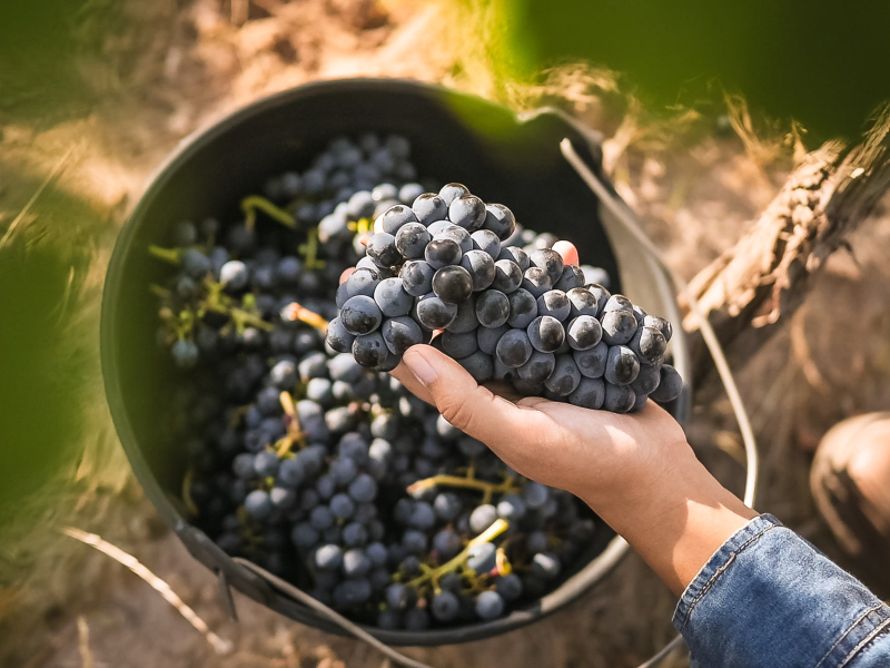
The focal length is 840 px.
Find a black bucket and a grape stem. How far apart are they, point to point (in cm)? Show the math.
Black bucket: pixel (288, 146), depth ≈ 55.9 cm
Grape stem: pixel (463, 483), depth ≈ 49.7 cm
Difference in the image plane ≈ 24.3 cm
Depth difference = 55.9 − 49.7 = 6.2 cm
Straight-line distance = √(difference in the image plane² + depth difference²) = √(24.3² + 6.2²) = 25.1 cm
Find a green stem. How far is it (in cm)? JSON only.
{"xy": [463, 553], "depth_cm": 48.5}
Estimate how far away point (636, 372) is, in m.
0.39
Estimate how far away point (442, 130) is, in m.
0.56
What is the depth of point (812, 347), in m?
0.71
